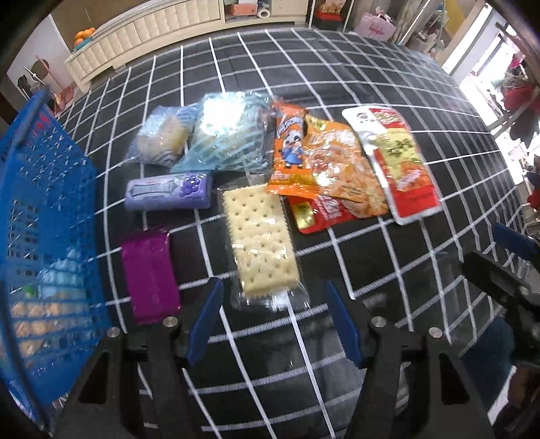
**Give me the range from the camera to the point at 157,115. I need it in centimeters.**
16.7 centimeters

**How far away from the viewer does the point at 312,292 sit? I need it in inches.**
6.0 inches

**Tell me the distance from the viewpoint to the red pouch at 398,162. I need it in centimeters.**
17.1 centimeters

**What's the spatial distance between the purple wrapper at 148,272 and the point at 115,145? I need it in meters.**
0.163 meters

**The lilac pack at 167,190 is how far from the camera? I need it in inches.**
5.8 inches

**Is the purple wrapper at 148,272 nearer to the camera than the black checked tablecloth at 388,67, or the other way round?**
the purple wrapper

